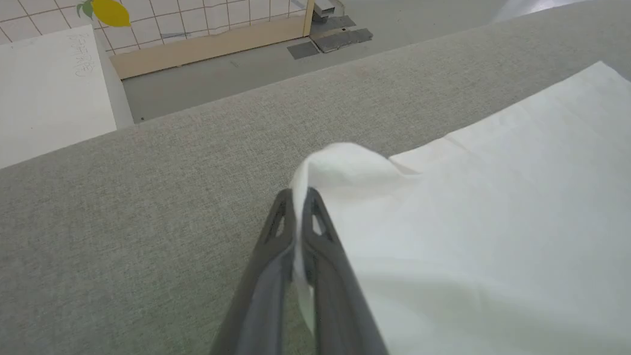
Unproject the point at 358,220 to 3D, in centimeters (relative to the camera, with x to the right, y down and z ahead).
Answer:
(2.1, 2.2, 15.5)

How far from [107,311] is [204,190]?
0.227 feet

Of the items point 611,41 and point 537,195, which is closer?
point 537,195

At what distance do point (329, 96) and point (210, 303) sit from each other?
0.487 feet

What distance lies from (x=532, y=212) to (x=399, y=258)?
3.51 inches

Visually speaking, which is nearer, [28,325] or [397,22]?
[28,325]

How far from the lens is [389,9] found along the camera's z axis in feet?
2.980

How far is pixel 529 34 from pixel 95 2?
2.084 ft

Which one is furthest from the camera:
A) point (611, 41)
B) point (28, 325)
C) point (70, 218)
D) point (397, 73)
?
point (611, 41)

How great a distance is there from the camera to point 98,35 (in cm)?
51.6

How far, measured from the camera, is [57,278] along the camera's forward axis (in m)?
0.120

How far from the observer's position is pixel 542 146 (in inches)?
8.12

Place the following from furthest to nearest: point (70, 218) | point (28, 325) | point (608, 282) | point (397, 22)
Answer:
point (397, 22) > point (608, 282) > point (70, 218) > point (28, 325)

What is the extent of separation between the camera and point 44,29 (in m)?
0.459

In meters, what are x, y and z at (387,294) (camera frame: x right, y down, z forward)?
(0.032, 0.052, 0.135)

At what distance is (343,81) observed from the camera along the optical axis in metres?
0.219

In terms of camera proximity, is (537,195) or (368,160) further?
(537,195)

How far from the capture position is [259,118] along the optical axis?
18.7 cm

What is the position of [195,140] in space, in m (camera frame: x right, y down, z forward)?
(-0.072, -0.022, 0.171)

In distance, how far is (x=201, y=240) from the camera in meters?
0.139

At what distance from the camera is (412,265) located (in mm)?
145

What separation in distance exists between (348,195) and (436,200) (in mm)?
51

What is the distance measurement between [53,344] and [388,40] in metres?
0.909
